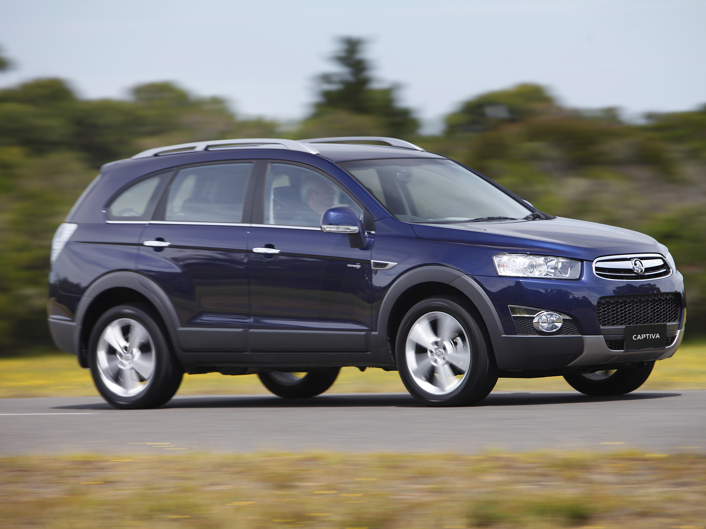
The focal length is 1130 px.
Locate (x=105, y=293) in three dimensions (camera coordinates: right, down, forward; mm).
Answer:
(-2009, 233, 9193)

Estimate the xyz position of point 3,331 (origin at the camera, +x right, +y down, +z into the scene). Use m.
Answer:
(-6.21, 1.19, 20.09)

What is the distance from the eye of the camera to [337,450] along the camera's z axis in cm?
588

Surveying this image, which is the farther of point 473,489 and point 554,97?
point 554,97

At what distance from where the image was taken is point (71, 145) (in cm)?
3749

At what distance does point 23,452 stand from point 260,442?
134 centimetres

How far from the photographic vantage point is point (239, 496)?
463cm

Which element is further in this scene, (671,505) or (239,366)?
(239,366)

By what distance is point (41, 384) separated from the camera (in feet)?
45.3

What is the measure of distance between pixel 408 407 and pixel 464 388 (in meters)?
0.70

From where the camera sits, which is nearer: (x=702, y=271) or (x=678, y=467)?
(x=678, y=467)

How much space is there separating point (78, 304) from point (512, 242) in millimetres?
3796

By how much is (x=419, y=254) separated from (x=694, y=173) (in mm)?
12589

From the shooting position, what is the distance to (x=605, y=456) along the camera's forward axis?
5216 millimetres

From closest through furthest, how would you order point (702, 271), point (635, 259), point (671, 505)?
point (671, 505) → point (635, 259) → point (702, 271)

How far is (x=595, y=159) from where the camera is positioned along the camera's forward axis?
20428 mm

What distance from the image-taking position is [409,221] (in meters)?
7.93

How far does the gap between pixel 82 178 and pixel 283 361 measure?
16.0m

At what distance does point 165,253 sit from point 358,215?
69.7 inches

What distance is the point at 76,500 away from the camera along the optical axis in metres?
4.68

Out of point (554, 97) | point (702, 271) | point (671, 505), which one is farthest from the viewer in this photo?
point (554, 97)

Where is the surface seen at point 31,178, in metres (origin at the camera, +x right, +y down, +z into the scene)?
(-6.54, -1.76, 23.01)

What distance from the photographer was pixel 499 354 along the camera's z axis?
24.2 feet
